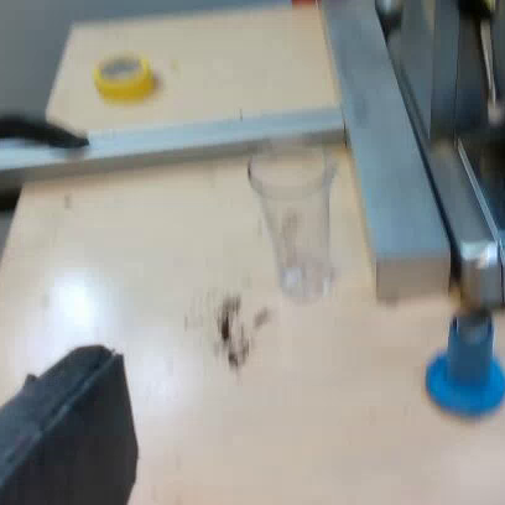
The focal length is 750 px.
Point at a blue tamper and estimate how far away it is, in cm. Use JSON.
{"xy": [466, 380], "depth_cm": 45.4}
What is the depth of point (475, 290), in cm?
49.7
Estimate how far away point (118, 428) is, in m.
0.109
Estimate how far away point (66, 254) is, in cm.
57.8
